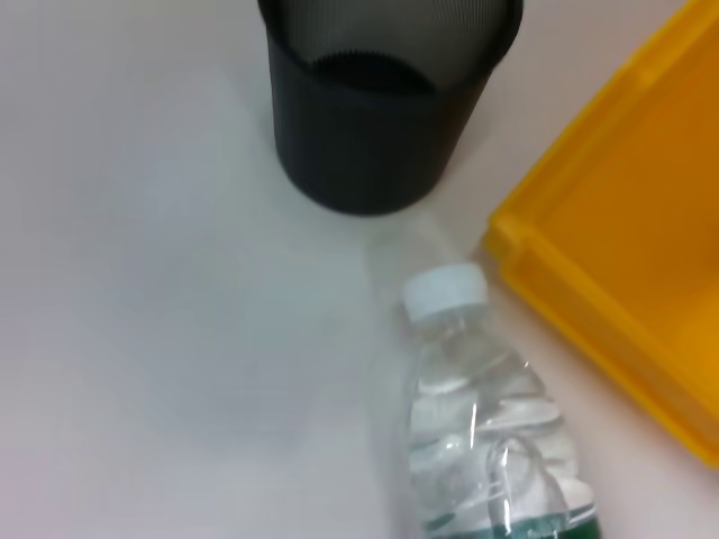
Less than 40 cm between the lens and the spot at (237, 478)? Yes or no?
Yes

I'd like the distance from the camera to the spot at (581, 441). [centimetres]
28 cm

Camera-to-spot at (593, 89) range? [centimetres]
33 cm

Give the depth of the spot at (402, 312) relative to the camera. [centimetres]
29 cm

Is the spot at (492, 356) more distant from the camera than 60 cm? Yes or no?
No

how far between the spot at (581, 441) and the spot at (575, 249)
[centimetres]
8 cm

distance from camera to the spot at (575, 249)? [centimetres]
30 cm

